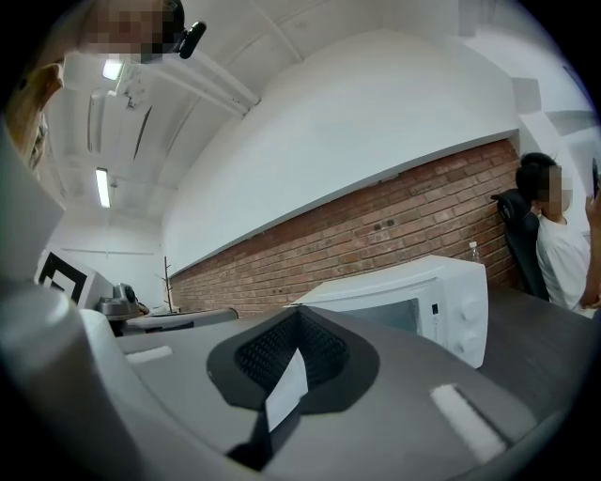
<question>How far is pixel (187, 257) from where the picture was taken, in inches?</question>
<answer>63.6 inches</answer>
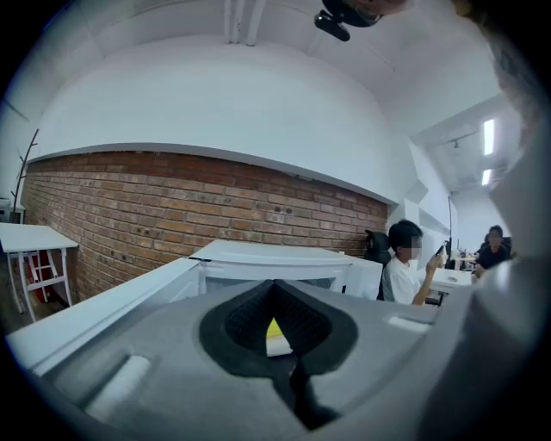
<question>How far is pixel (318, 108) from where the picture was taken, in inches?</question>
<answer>29.3 inches</answer>
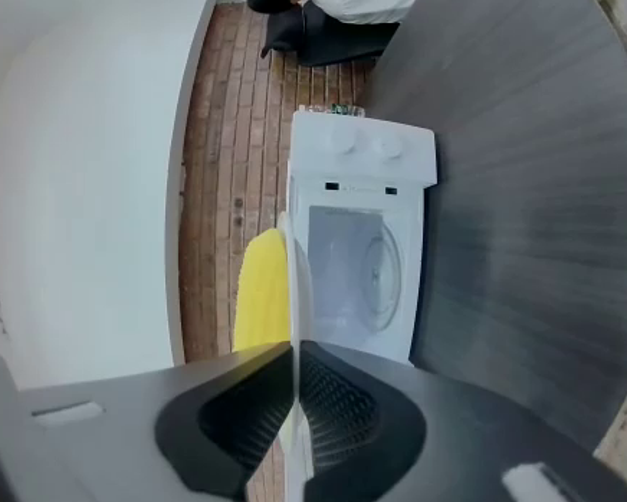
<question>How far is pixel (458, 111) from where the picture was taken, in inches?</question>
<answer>10.7 inches</answer>
